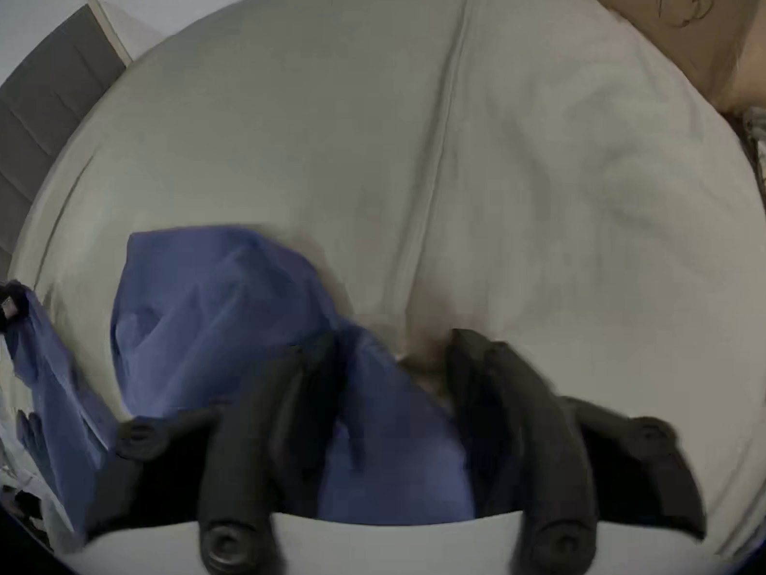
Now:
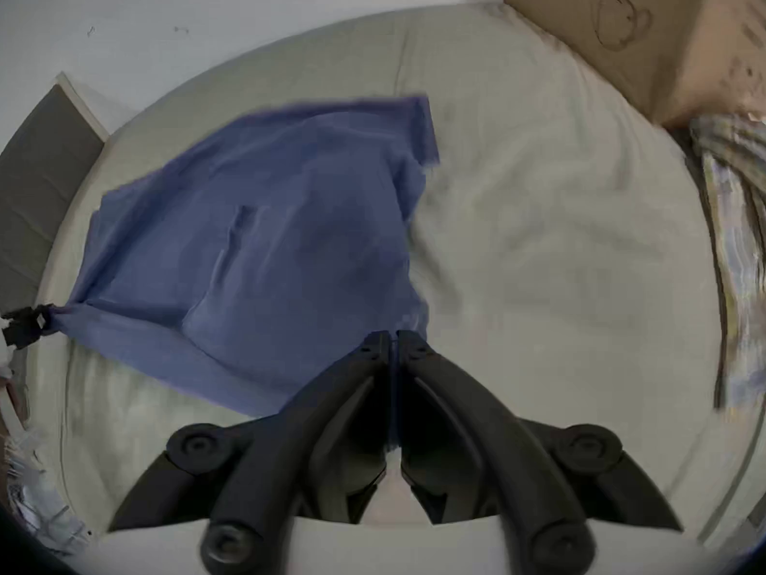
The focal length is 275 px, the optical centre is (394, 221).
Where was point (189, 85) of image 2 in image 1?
[224, 10]
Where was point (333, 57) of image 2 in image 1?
out of view
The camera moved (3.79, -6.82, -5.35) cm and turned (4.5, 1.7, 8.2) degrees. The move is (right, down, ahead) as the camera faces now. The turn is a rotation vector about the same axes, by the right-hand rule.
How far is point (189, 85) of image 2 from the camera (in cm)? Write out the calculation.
Same point in image 1: (224, 10)
Lens distortion: too large to triangulate
Depth by eye ≈ 59.0 cm
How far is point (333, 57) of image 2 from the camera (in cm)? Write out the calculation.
Same point in image 1: out of view, so can't triangulate
Depth by eye ≈ 44.0 cm
